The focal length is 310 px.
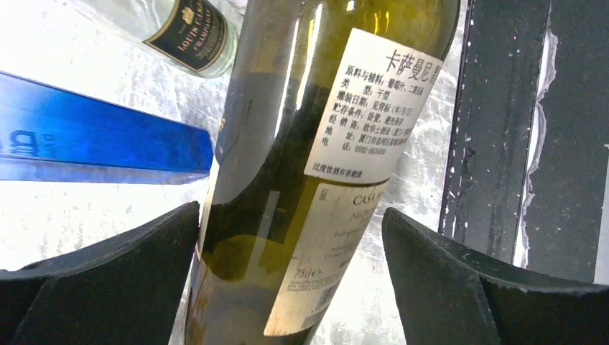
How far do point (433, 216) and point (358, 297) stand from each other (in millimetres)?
113

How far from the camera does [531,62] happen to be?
27.4 centimetres

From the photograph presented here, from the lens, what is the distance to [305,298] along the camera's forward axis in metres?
0.117

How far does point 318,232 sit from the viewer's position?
0.106m

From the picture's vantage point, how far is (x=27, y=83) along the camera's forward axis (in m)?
0.208

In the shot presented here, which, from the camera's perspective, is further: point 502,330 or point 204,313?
point 204,313

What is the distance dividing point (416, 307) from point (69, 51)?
627mm

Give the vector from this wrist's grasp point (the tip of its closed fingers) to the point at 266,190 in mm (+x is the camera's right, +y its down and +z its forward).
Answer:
(-6, -12, -48)

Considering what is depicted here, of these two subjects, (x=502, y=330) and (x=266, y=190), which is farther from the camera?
(x=266, y=190)

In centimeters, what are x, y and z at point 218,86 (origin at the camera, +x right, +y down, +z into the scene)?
(-10.8, -11.2, 39.4)

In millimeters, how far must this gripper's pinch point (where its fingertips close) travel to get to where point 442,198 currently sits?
203

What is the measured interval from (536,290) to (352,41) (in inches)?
2.72

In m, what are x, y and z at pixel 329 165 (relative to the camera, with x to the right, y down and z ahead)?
(0.008, -0.003, 0.097)

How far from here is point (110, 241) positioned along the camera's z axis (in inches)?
3.84

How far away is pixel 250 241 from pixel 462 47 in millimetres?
294

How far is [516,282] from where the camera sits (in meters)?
0.061

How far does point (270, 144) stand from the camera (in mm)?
97

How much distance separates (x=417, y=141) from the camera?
1.009 feet

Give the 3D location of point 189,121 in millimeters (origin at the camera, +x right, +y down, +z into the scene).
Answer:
(-149, -70, 406)

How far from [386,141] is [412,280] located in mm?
50

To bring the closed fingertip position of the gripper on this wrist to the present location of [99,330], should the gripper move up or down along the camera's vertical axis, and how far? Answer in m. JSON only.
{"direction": "down", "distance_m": 0.021}

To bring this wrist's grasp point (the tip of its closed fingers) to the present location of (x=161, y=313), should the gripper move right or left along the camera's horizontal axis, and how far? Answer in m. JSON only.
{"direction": "left", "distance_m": 0.044}

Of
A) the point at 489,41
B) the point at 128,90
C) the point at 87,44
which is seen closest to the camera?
the point at 489,41

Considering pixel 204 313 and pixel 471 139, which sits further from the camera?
pixel 471 139

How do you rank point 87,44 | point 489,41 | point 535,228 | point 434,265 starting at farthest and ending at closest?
point 87,44, point 489,41, point 535,228, point 434,265

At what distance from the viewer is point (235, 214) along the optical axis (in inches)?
4.27

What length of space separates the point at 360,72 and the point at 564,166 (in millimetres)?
270
